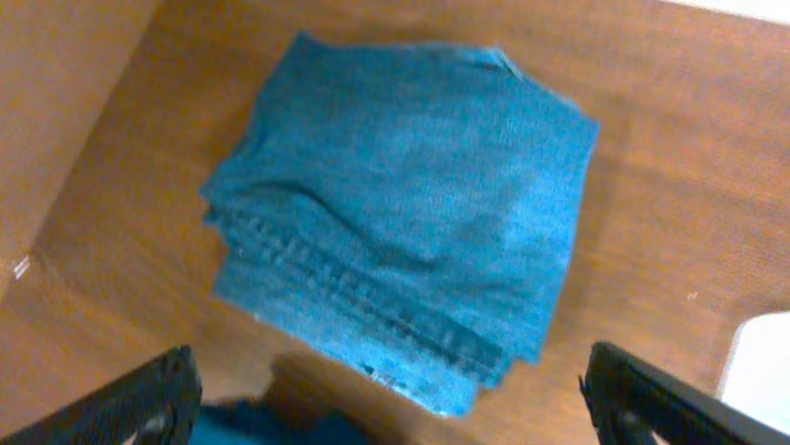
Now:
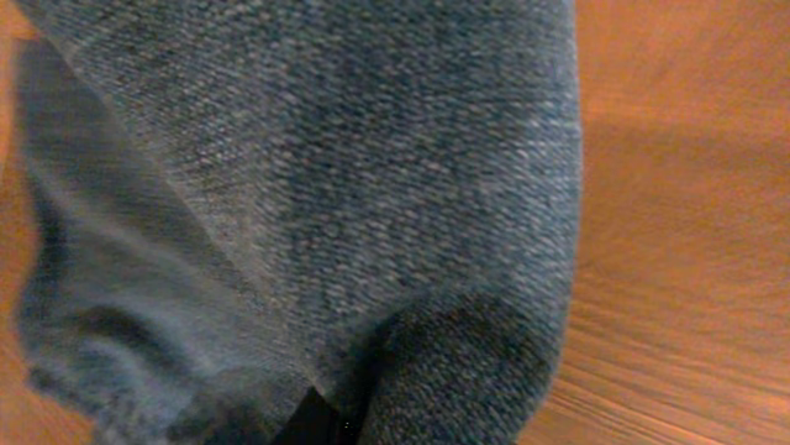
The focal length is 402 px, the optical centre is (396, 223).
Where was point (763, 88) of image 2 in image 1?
[611, 134]
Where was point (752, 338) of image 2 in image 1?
[596, 231]
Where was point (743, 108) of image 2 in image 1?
[603, 140]
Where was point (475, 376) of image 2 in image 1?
moved
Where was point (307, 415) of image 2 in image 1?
on the gripper
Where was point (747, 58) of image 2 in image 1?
[607, 122]
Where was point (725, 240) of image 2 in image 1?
[591, 191]
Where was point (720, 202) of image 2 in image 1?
[591, 176]
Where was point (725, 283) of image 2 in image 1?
[589, 209]
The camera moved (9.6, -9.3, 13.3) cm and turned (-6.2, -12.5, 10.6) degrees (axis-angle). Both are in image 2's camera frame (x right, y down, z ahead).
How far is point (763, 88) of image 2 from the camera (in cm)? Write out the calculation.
Match in image 1: (611, 134)
Lens distortion: small
Corrected for the turn = (611, 134) rotated by (6.2, 12.5, -10.6) degrees = (722, 13)
Shift in y = 13 − 88 = -75 px
Pixels from centre = 13 − 223 = -210 px
Depth = (focal length × move down − pixels from centre × move ahead) ÷ shift = (402 × (-9.3) − (-210) × 13.3) ÷ (-75) = (-3738.6 − (-2793)) ÷ (-75) = -945.6 ÷ (-75) = 12.6 cm
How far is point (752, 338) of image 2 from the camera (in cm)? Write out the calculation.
Match in image 1: (596, 231)
Lens distortion: small
Corrected for the turn = (596, 231) rotated by (6.2, 12.5, -10.6) degrees = (716, 133)
Shift in y = 133 − 338 = -205 px
Pixels from centre = 133 − 223 = -90 px
Depth = (focal length × move down − pixels from centre × move ahead) ÷ shift = (402 × (-9.3) − (-90) × 13.3) ÷ (-205) = (-3738.6 − (-1197)) ÷ (-205) = -2541.6 ÷ (-205) = 12.4 cm
